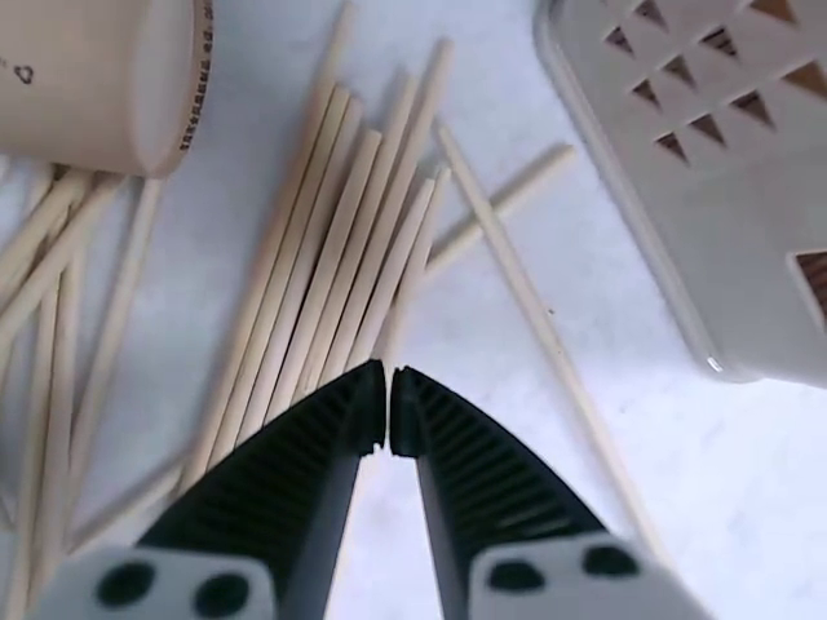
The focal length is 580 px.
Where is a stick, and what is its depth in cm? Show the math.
Pixel: (523, 291)
Edge pixels: (440, 127), (661, 560)
Span in pixels = √((661 - 440)² + (560 - 127)²) = 486 px
Real span ≈ 15.9 cm
Distance = focal length × real span / span in pixels = 580 × 15.9 / 486 = 19.0 cm
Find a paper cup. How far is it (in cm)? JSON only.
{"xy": [105, 78], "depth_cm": 11.7}
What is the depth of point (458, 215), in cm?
18.4
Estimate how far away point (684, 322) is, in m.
0.192
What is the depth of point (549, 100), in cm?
18.7
